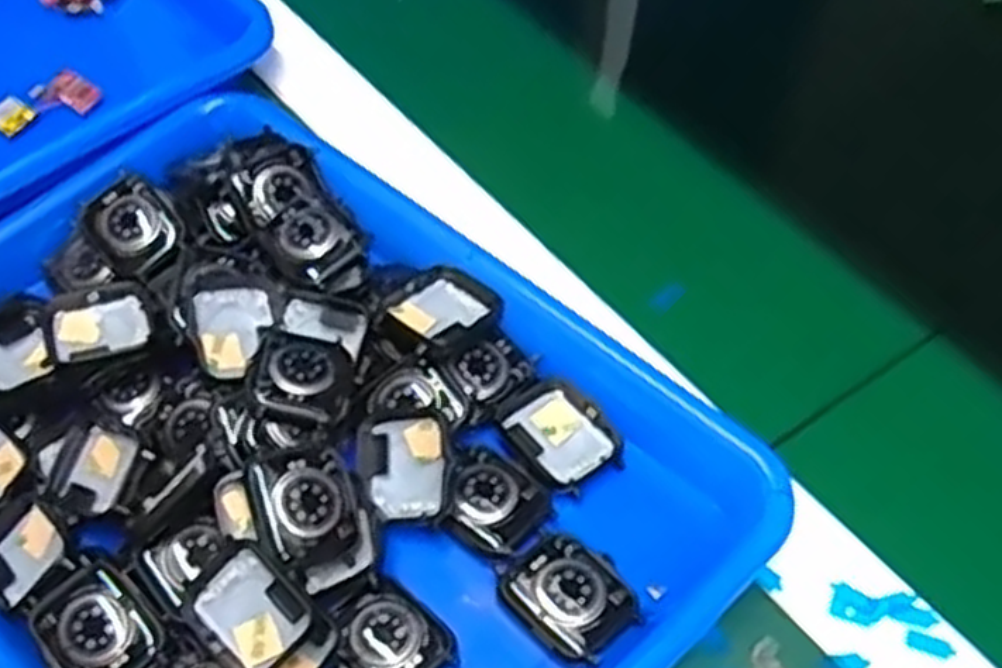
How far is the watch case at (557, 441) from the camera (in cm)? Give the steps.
Opposite edges: (521, 388), (588, 479)
Physical span: about 4.4 cm
Apparent span = sqrt((588 - 521)^2 + (479 - 388)^2) = 113 px
Focal length: about 1050 px
Depth = focal length * physical span / apparent span = 1050 * 4.4 / 113 = 40.9 cm
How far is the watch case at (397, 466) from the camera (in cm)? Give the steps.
Opposite edges: (403, 412), (403, 522)
Physical span: about 4.1 cm
Apparent span = 522 - 412 = 110 px
Depth = focal length * physical span / apparent span = 1050 * 4.1 / 110 = 39.1 cm
